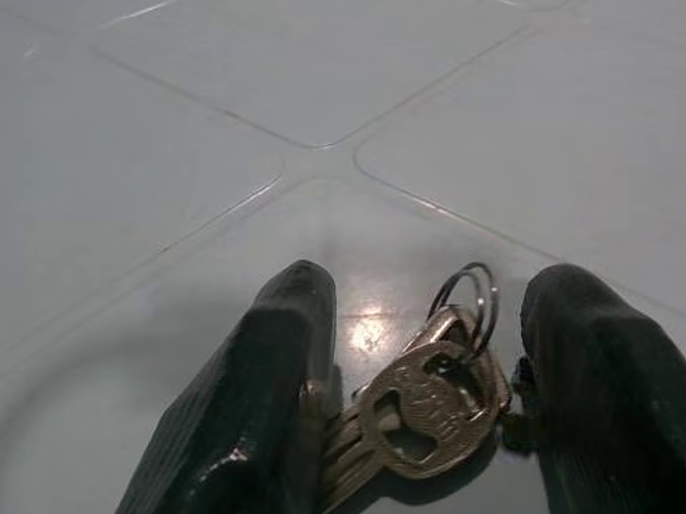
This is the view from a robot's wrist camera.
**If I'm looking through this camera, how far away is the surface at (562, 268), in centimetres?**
10.3 centimetres

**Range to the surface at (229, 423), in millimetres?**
63 millimetres

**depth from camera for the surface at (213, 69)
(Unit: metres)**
0.180 metres

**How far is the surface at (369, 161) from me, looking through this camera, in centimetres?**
14.6 centimetres

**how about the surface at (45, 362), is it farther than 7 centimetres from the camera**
yes

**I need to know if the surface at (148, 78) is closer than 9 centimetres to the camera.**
no

